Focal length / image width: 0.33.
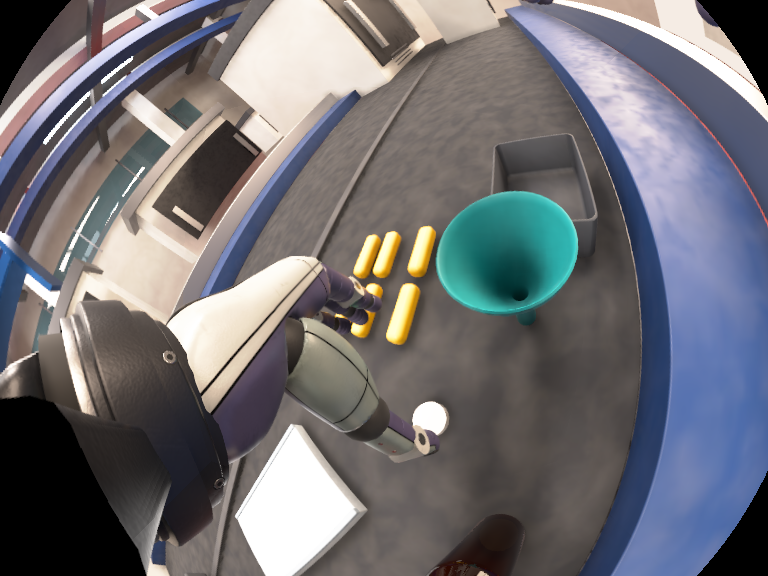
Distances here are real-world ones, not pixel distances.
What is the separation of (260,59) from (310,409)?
203.6 cm

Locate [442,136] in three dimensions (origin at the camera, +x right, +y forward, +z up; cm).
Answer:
(12.7, 48.1, 33.0)

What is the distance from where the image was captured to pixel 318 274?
11.7 cm

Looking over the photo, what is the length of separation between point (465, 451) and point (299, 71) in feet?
6.36

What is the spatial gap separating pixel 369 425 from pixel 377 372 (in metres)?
0.21

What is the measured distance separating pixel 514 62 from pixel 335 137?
0.81 m

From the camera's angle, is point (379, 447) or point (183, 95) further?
point (183, 95)

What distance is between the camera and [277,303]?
79mm

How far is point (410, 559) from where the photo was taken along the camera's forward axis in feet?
0.50

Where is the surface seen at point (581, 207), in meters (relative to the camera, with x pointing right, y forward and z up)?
(0.232, 0.228, 0.094)

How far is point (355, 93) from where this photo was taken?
126.5 centimetres

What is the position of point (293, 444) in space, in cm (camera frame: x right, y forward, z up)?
(-12.3, 29.0, -21.3)

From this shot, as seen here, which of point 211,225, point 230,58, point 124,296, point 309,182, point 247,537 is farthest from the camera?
point 211,225

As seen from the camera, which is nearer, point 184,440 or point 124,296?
point 184,440

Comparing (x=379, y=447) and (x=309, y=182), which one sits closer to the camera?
(x=379, y=447)

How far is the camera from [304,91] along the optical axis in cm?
132.9

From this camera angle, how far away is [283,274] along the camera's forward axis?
95mm

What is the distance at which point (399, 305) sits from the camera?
299mm

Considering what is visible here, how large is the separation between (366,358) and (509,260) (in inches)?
8.28

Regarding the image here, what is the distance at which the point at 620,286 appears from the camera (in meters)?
0.17

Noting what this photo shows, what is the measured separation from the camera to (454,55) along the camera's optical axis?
0.86m

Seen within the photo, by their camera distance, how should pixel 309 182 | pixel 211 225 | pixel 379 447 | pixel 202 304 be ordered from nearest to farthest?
pixel 202 304 → pixel 379 447 → pixel 309 182 → pixel 211 225

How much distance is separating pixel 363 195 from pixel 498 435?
1.664ft
